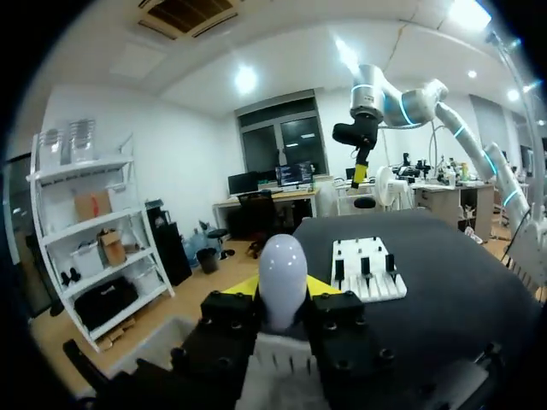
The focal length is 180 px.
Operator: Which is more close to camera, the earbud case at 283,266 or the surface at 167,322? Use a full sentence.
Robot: Of the earbud case at 283,266 and the surface at 167,322, the shallower in depth is the earbud case at 283,266.
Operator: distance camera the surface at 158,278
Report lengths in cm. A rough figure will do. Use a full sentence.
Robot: The surface at 158,278 has a depth from the camera of 145 cm.
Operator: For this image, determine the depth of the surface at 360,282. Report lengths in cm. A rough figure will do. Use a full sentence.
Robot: The range from the camera to the surface at 360,282 is 33 cm.
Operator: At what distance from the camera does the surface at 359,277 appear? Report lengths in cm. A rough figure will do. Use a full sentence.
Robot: In camera coordinates, the surface at 359,277 has a depth of 35 cm.
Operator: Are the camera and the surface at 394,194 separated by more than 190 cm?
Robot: No
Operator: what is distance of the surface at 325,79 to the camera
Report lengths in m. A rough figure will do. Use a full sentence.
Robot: The range from the camera to the surface at 325,79 is 2.27 m.
